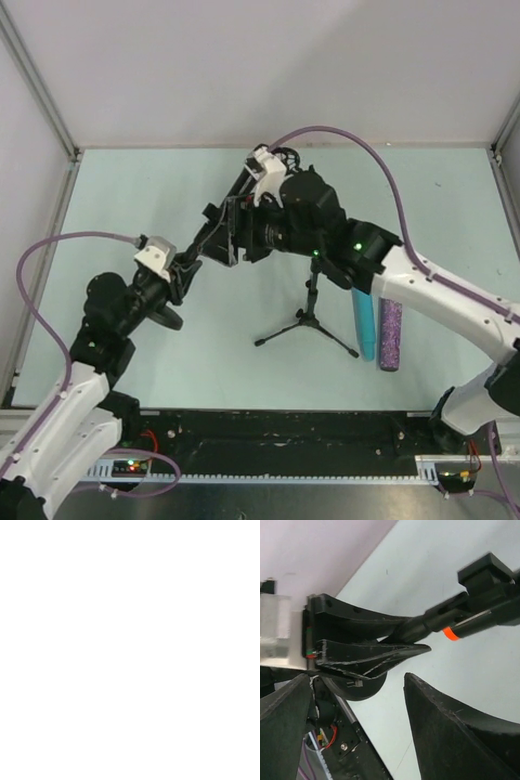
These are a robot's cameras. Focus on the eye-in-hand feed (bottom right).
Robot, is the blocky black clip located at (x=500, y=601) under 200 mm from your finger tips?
yes
